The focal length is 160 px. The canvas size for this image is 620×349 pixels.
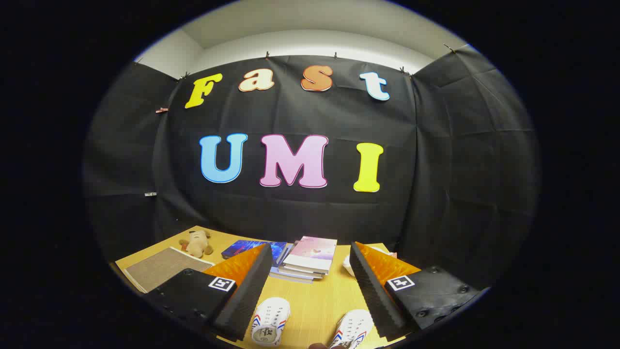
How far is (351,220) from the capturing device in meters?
0.869

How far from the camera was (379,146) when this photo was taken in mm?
852

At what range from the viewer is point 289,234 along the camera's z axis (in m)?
0.857

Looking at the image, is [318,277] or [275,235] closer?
[318,277]

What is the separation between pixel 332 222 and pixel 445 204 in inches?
26.34

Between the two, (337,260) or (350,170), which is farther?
(350,170)

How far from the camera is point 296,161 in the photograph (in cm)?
83.2

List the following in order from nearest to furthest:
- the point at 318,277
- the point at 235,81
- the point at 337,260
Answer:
the point at 318,277
the point at 337,260
the point at 235,81

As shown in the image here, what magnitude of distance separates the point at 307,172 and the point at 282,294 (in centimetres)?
66.0

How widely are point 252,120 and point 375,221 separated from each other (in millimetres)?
993

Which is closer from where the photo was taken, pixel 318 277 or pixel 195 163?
pixel 318 277

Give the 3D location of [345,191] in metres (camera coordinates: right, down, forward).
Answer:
(0.174, 0.066, 0.856)

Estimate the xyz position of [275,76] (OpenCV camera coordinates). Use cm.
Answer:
(-24.7, -76.7, 79.3)

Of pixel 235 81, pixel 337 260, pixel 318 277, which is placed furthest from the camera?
pixel 235 81

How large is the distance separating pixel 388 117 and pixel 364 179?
48.3cm

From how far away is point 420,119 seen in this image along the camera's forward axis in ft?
2.708

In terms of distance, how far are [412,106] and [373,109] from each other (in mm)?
336

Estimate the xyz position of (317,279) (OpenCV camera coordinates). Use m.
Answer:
(0.015, 0.397, 0.457)

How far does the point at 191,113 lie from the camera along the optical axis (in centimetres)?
78.0

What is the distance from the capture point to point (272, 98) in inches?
31.74

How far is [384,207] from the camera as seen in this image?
877mm

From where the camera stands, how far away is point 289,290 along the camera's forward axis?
15.26 inches

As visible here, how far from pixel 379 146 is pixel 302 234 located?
73.4cm
